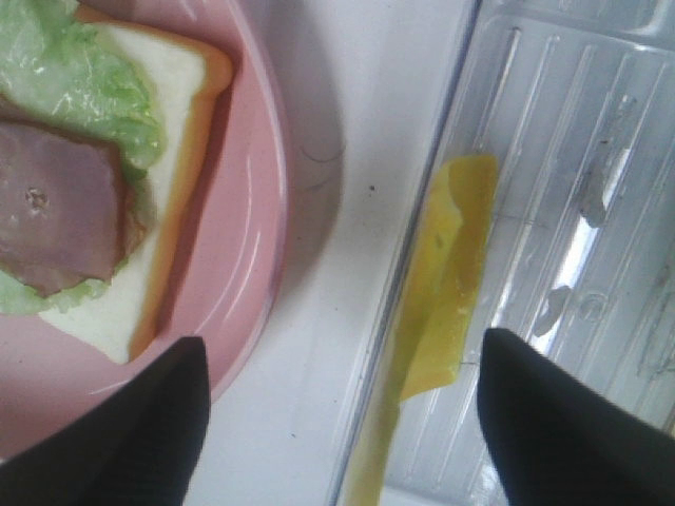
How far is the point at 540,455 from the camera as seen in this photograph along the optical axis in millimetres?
91

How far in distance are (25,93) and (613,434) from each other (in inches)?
6.72

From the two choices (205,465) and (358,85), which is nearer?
(358,85)

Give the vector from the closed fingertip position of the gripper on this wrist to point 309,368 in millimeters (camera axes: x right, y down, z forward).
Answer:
(-11, 20, 81)

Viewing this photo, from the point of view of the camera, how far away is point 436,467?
0.20m

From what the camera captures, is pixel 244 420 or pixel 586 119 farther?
pixel 244 420

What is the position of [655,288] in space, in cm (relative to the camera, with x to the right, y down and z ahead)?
(10.3, 1.7, 17.3)

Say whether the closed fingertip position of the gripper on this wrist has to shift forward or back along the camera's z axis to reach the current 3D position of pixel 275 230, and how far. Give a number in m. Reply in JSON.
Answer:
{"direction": "forward", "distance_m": 0.035}

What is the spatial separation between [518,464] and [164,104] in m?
0.13

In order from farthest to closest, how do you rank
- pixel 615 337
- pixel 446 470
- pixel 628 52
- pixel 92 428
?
pixel 446 470 → pixel 615 337 → pixel 628 52 → pixel 92 428

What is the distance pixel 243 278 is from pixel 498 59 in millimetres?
105

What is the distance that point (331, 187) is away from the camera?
0.18 metres

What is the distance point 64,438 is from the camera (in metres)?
0.08

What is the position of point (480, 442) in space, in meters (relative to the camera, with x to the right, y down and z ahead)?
(0.053, 0.077, 0.198)

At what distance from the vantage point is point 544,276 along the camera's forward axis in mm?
178

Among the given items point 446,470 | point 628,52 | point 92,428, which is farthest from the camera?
point 446,470

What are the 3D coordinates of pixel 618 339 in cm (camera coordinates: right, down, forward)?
(9.4, 3.5, 17.9)

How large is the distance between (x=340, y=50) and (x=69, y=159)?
0.09 metres

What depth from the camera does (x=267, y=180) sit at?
15.8cm

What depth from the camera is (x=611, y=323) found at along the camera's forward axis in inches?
7.01

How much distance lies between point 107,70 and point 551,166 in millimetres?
137

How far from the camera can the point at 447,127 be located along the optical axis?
0.552 feet

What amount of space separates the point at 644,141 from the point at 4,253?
0.668 ft

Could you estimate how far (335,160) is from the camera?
178 mm

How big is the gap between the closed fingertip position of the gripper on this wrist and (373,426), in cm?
1.7

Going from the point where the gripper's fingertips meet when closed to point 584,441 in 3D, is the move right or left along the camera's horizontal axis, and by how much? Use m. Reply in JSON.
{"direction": "right", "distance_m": 0.035}

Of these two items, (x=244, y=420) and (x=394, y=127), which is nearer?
(x=394, y=127)
